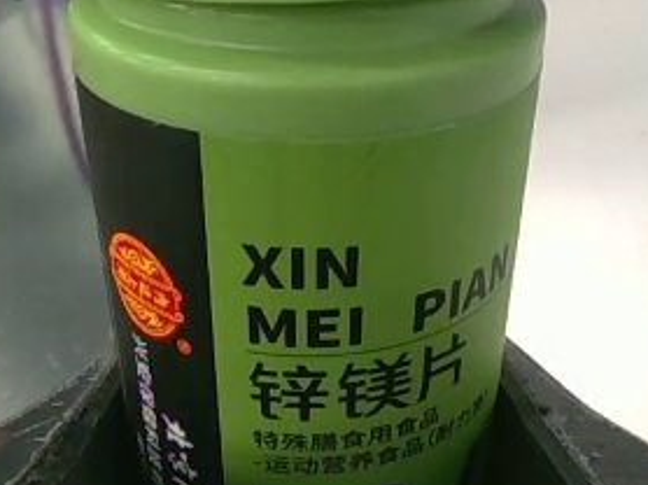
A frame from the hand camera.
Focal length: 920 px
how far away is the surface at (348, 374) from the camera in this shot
Roughly 9.6 cm.
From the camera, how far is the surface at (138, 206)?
It's 9.1 cm away.
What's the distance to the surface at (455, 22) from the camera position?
8.1 cm, roughly.
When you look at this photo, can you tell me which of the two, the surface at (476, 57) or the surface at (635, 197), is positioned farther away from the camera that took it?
The surface at (635, 197), I'd say.
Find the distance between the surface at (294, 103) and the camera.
It's 7.9 cm away.
